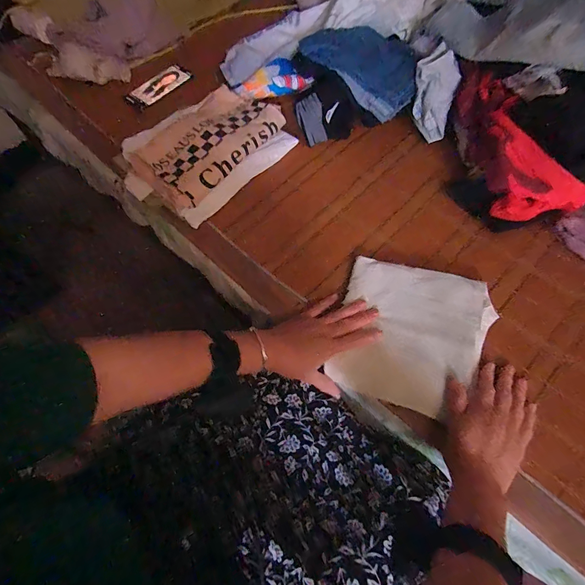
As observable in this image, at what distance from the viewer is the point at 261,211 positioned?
0.641 meters

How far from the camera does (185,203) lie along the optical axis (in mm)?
613

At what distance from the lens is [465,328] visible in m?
0.495

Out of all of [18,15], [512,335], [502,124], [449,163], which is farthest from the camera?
[18,15]

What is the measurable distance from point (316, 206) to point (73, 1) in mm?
863

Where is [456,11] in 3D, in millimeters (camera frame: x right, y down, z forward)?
(306, -523, 646)

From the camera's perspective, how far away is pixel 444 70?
2.069 ft

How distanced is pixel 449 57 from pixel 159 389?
72.2 cm

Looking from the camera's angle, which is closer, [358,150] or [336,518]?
[336,518]

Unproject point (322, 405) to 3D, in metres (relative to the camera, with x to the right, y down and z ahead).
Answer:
(0.042, 0.160, 0.492)

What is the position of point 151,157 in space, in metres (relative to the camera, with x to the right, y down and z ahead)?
(-0.254, -0.244, 0.626)

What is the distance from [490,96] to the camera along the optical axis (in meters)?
0.608

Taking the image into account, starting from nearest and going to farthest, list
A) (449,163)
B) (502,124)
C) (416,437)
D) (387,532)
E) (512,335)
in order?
1. (387,532)
2. (416,437)
3. (512,335)
4. (502,124)
5. (449,163)

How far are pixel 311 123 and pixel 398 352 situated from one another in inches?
18.91

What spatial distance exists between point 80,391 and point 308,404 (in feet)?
0.946

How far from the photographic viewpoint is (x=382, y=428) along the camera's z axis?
0.470 metres

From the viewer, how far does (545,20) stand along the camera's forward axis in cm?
55.1

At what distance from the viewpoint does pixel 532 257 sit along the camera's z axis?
56.2 centimetres

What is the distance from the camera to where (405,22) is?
71.8 centimetres

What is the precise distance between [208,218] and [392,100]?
0.423 meters

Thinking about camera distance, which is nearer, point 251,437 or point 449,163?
point 251,437

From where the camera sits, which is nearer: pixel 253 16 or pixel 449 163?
pixel 449 163

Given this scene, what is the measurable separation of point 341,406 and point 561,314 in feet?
1.201
